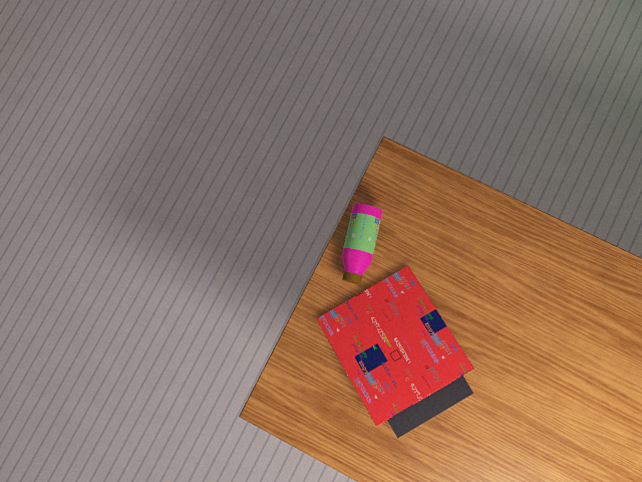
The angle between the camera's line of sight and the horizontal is 81 deg.
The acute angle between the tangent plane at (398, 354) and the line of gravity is 80 deg.
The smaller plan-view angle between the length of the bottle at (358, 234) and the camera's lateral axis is 77 deg.
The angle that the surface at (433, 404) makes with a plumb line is 90 deg.
